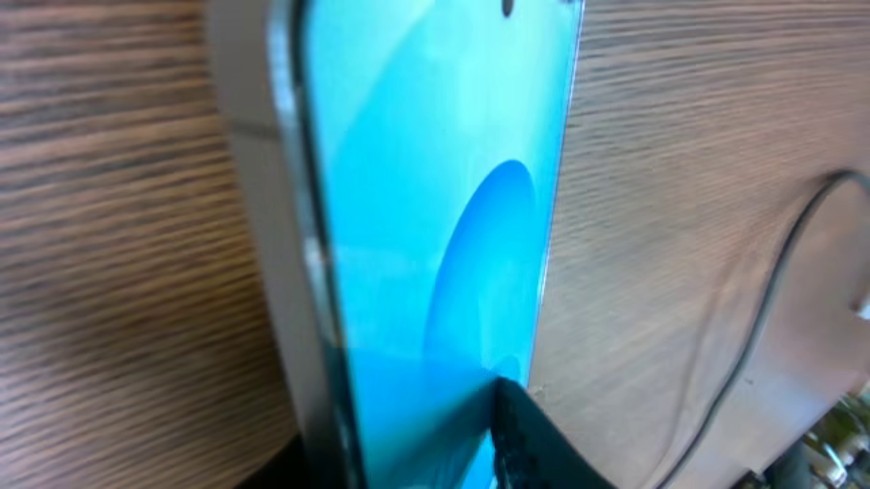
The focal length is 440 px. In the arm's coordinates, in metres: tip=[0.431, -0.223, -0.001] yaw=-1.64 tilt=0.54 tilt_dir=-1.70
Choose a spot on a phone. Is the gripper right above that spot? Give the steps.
Phone: at (394, 99)
Spot straight below the gripper: (431, 401)
Error right in the image ≈ -0.010 m
Error up in the image ≈ 0.064 m
Image right, in the arm's axes = (cos(yaw), sin(yaw)) = (cos(-1.64), sin(-1.64)) = (-0.069, -0.998)
Image up, in the arm's axes = (-sin(yaw), cos(yaw)) = (0.998, -0.069)
Move = error right × image right + error up × image up = -0.010 × (-0.069, -0.998) + 0.064 × (0.998, -0.069) = (0.065, 0.006) m
Goal = tip + move = (0.431, -0.223) + (0.065, 0.006) = (0.496, -0.217) m
Length of the move = √(0.065² + 0.006²) = 0.065 m
Lined up (within 0.02 m)? 0.065 ≥ 0.02, so no
